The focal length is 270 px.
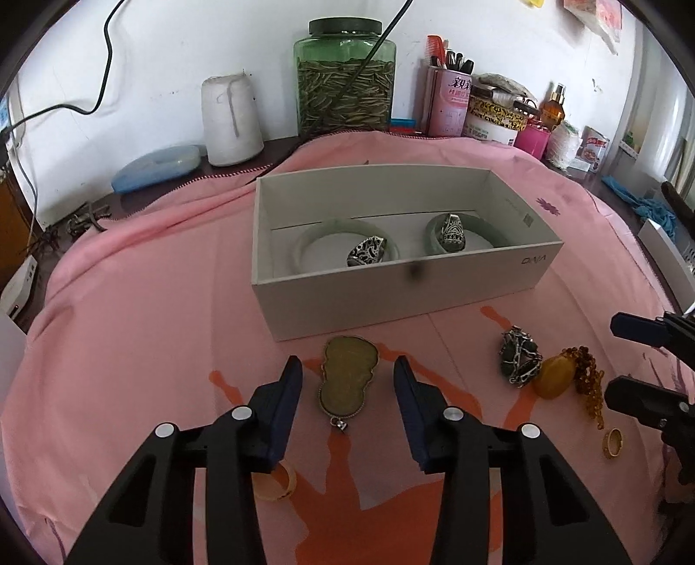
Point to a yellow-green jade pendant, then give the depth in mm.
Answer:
(348, 378), 124 mm

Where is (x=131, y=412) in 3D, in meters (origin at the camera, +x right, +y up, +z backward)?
(-0.121, -0.065, -0.101)

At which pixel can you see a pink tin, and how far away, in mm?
(448,104), 284 mm

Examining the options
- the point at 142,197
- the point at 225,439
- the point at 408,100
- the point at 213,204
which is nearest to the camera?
the point at 225,439

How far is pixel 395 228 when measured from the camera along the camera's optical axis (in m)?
0.192

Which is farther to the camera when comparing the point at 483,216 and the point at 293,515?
the point at 483,216

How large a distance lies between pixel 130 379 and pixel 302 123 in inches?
12.60

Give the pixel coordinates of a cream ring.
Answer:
(274,486)

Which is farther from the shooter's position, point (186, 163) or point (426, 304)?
point (186, 163)

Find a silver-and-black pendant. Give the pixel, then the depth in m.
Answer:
[519, 357], 0.121 m

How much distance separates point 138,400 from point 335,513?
119mm

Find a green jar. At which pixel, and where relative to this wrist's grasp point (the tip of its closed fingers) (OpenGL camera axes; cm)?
[345,74], offset (-0.3, 27.3, -8.4)

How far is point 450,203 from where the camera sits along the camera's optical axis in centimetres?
20.2

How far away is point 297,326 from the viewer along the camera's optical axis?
129 millimetres

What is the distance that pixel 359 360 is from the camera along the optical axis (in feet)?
0.428

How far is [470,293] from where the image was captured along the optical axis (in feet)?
0.472

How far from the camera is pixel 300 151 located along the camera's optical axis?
0.747 feet

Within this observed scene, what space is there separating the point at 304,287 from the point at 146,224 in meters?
0.183

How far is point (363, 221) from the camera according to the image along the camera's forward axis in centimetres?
19.3

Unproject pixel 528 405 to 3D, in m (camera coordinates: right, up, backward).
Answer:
(0.099, -0.060, -0.113)

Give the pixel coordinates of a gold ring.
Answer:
[613,442]

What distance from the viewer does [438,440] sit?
0.226ft

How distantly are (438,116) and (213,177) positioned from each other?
0.308 meters
